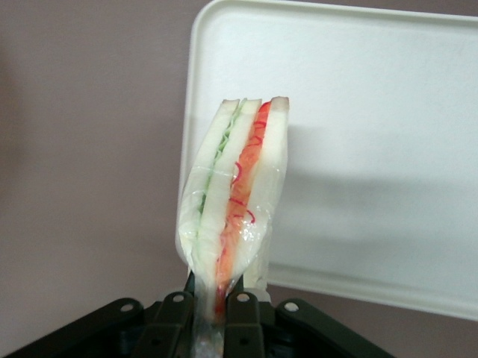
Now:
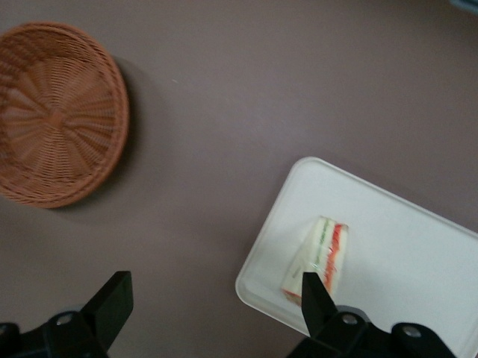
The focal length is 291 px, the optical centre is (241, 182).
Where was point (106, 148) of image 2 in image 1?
out of view
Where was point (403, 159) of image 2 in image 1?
out of view
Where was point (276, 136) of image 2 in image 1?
out of view
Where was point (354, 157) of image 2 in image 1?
out of view
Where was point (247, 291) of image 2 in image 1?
hidden
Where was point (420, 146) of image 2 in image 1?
out of view
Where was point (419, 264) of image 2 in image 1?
[455, 123]
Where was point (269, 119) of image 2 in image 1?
out of view
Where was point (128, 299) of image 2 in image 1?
on the gripper
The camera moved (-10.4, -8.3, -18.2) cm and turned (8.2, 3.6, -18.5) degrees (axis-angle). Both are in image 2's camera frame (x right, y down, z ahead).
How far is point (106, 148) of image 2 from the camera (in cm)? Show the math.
Match in image 1: out of view, so can't triangulate
Estimated depth ≈ 48.6 cm
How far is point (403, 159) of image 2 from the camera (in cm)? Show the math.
Match in image 1: out of view, so can't triangulate
Estimated depth ≈ 44.8 cm
